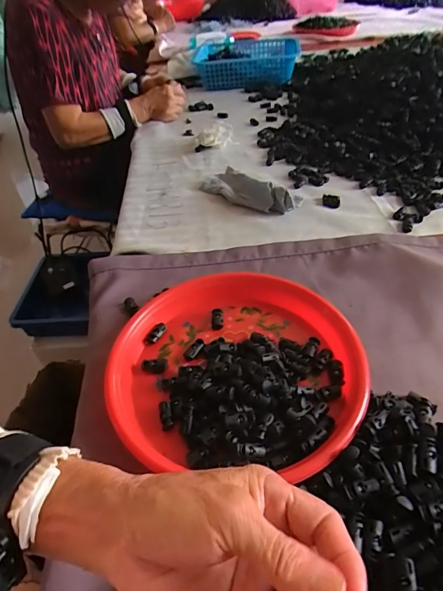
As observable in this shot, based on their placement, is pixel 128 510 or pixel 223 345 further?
pixel 223 345

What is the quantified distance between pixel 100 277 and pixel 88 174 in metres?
0.606

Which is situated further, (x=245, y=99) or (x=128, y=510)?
(x=245, y=99)

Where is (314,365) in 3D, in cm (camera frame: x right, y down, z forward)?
(9.8, 7.3, 40.7)

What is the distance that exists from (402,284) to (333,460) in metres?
0.259

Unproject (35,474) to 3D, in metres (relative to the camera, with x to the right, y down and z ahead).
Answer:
(-0.102, 0.098, 0.213)

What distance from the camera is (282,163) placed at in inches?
29.60

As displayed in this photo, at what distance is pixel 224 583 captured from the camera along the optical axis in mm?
195

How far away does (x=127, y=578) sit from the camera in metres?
0.187

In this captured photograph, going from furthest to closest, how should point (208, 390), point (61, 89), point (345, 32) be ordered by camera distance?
point (345, 32)
point (61, 89)
point (208, 390)

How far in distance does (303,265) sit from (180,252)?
0.180 metres

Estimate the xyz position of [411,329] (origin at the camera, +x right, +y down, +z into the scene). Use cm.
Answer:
(21.6, 3.9, 44.0)

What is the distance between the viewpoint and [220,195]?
0.676m

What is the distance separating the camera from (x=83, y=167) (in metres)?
1.020

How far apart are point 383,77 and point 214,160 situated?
39.0 centimetres

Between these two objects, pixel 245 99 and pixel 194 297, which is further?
pixel 245 99

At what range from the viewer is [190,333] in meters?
0.458

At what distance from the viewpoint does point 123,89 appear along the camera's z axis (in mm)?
1077

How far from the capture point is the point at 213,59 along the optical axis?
107.5 centimetres

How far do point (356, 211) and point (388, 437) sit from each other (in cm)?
39.6

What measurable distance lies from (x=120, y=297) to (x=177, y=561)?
37.4cm

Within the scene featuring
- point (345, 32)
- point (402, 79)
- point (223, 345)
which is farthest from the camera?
point (345, 32)

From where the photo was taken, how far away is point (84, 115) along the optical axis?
91.0 centimetres
